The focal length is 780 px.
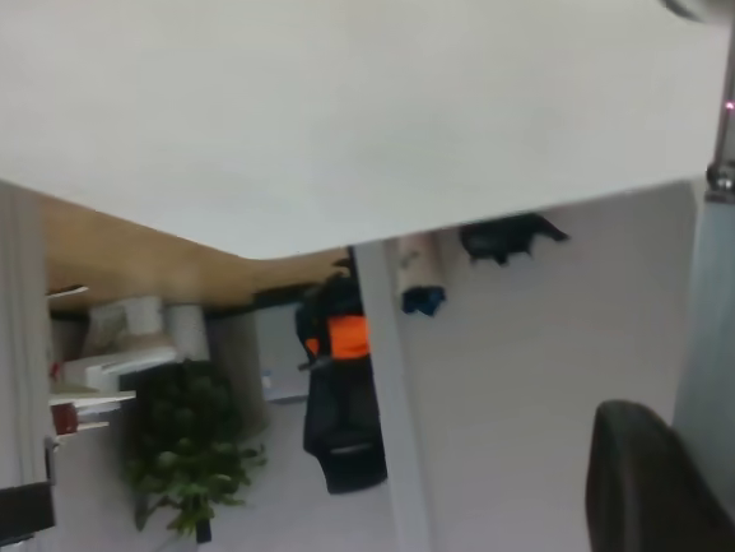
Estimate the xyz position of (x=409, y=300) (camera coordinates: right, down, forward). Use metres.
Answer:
(0.078, 0.045, 1.441)

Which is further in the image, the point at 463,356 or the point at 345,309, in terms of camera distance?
the point at 345,309

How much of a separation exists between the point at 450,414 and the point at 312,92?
115.8 centimetres

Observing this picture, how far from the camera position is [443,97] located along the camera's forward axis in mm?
359

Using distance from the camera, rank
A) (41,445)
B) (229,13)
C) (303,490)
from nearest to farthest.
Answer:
(229,13) → (41,445) → (303,490)

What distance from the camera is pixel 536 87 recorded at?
0.36 m

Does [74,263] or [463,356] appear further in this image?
[74,263]

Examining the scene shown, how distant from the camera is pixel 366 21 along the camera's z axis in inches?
11.20

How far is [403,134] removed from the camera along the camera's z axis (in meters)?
0.40

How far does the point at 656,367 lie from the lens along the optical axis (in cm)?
128.8

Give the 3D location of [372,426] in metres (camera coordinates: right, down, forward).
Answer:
(0.021, 0.609, 3.150)

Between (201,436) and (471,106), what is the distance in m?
4.28

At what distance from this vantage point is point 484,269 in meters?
1.40

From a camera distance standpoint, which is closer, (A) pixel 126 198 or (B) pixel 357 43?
(B) pixel 357 43

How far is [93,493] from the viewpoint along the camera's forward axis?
3.82m

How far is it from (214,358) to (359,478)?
6.198 feet

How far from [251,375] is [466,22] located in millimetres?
4536

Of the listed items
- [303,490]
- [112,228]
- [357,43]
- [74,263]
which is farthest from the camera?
[303,490]

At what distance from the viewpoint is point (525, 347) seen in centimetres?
137.6

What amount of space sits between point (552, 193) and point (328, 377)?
2.74 meters

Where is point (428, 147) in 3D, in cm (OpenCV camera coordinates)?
(3.3, -7.0, 42.1)

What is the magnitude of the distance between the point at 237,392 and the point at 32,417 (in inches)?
114.92

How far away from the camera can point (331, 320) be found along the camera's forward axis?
3.13 meters
